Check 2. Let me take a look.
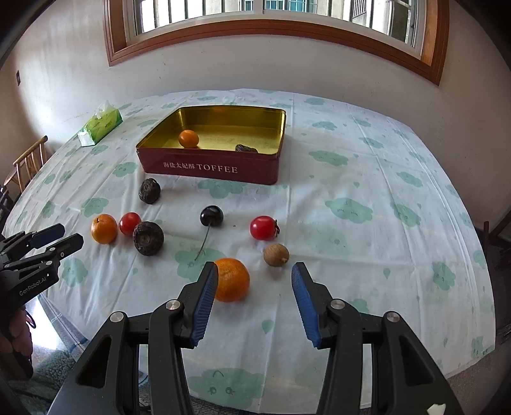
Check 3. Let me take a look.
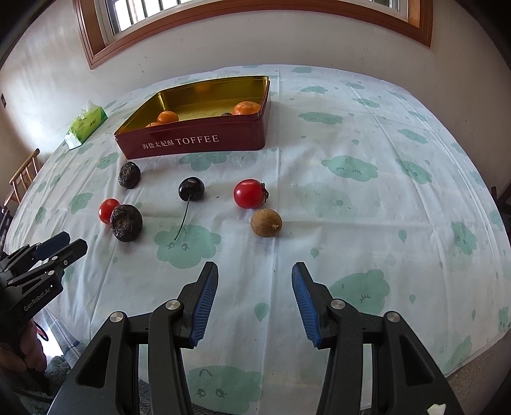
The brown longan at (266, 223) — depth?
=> Roughly 15.8 centimetres from the viewpoint.
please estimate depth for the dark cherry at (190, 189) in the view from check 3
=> That's 18.9 centimetres.
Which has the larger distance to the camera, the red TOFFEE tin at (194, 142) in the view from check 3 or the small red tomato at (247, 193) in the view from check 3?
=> The red TOFFEE tin is farther.
